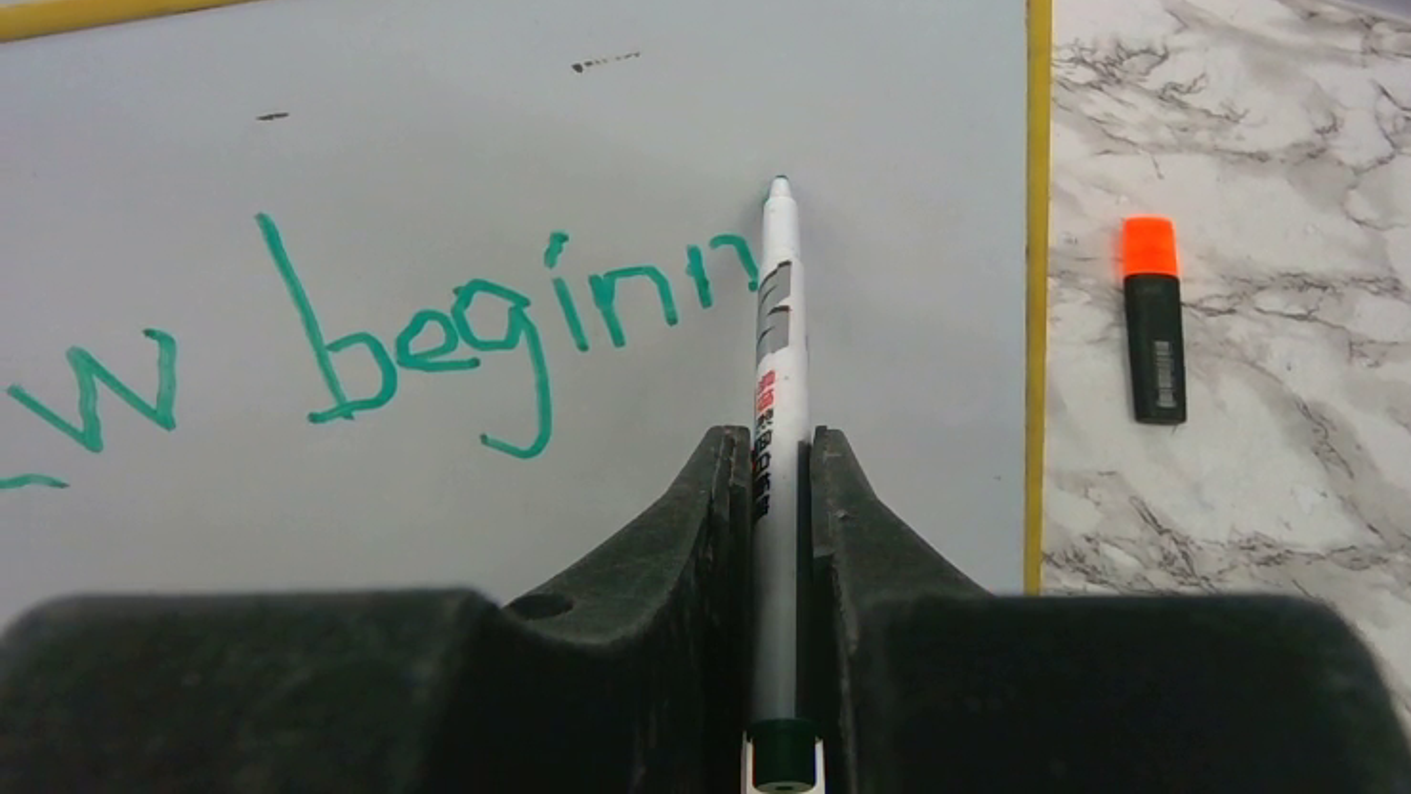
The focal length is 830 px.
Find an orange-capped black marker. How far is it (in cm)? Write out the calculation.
Location: (1156, 340)
Endpoints: (1147, 215), (1160, 423)
Span in the image = sqrt((1160 - 1147)**2 + (423 - 215)**2) = 208 px
Physical span ~ 10.7 cm
Distance from the camera = focal length * physical span / span in the image = 830 * 10.7 / 208 = 42.7 cm
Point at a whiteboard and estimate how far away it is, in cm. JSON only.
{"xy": [340, 174], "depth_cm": 18.0}
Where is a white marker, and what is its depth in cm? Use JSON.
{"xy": [778, 722], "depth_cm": 9.9}
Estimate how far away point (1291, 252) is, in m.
0.437
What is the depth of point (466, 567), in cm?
23.9
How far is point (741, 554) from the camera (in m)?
0.112
